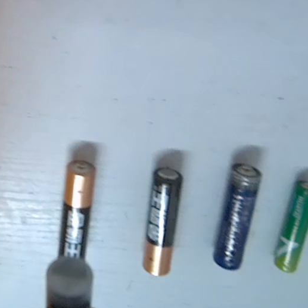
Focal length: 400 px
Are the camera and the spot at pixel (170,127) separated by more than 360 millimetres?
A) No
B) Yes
A) No
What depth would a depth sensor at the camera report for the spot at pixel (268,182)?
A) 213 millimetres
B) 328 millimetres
A) 213 millimetres
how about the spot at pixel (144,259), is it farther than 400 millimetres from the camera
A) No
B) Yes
A) No
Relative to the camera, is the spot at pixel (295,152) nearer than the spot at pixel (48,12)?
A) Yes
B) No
B) No
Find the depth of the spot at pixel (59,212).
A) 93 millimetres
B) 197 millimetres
B) 197 millimetres
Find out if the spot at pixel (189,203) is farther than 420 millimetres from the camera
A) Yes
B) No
B) No
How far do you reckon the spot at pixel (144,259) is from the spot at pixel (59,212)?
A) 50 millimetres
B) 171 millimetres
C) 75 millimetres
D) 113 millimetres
A) 50 millimetres
